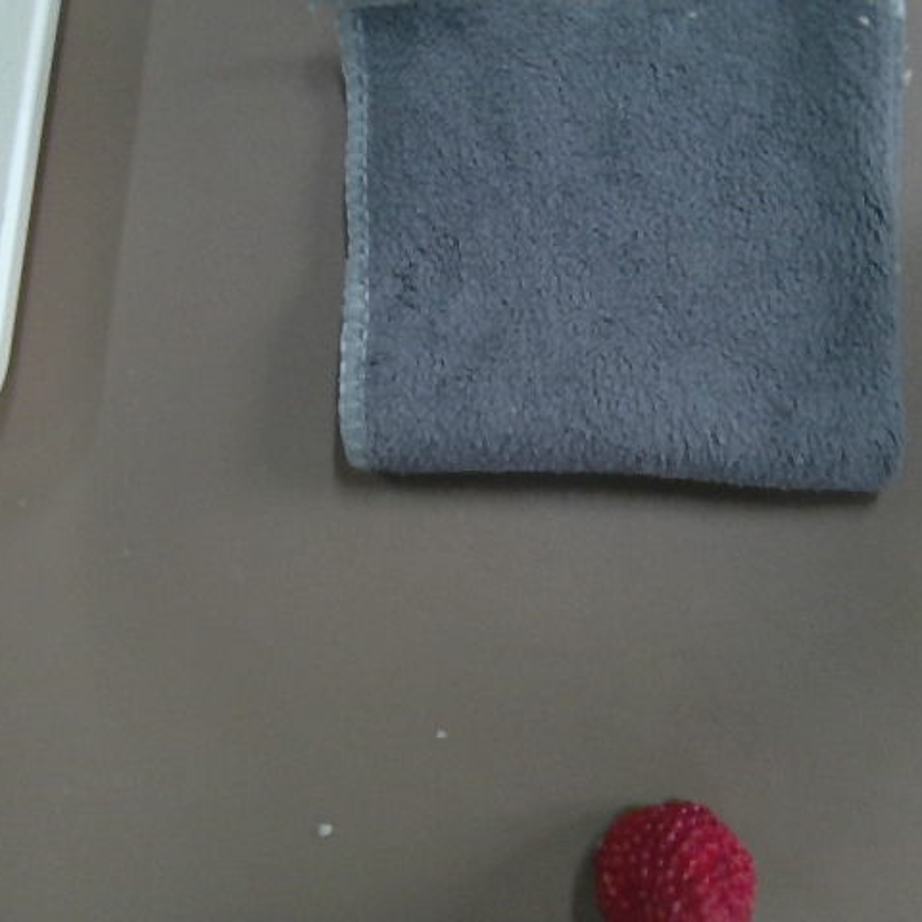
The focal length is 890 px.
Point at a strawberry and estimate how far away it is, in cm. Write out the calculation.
Position in the image: (671, 863)
Edges: (596, 861), (752, 861)
Span in the image = 752 - 596 = 156 px
True span ~ 3.0 cm
Depth = focal length * true span / span in the image = 890 * 3.0 / 156 = 17.1 cm
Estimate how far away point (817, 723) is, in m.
0.196
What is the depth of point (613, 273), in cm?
19.8
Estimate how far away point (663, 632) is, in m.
0.199
